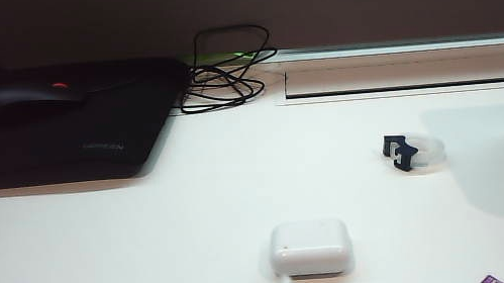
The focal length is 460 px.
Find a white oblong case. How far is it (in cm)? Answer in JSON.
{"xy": [311, 248], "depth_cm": 30.6}
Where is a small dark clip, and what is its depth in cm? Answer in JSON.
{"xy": [410, 152], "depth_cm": 41.4}
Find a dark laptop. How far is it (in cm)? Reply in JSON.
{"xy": [72, 126], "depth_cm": 47.4}
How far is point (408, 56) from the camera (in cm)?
66.0
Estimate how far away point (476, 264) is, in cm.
31.1
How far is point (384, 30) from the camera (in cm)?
65.8
